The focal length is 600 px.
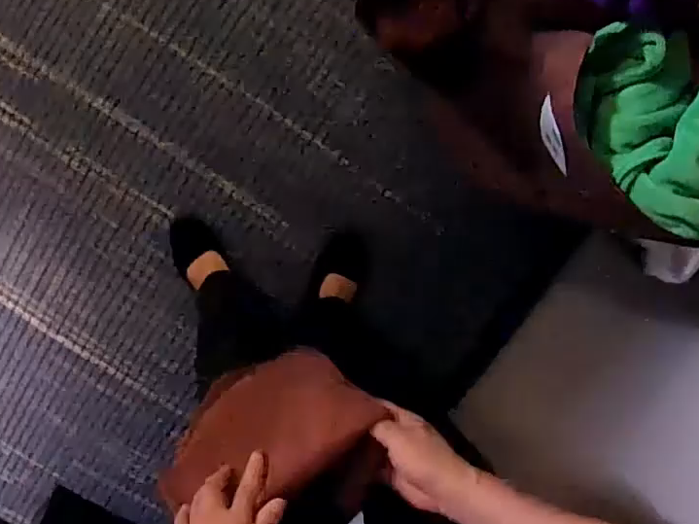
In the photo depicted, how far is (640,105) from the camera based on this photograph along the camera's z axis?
352 millimetres

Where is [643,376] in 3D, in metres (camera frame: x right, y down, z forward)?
(0.496, 0.188, 0.901)

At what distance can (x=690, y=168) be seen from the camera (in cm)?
33.1

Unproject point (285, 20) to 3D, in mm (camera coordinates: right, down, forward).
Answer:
(-99, -407, 946)

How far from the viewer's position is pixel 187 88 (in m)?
0.945

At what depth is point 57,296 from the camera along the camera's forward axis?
39.59 inches

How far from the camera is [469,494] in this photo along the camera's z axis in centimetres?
43.3

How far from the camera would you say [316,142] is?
3.289ft

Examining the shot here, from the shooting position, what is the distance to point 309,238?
104.1cm

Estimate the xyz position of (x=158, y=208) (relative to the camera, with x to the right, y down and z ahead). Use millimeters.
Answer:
(-328, -93, 994)

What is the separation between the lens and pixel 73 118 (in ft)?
3.035

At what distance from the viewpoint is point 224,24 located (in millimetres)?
927
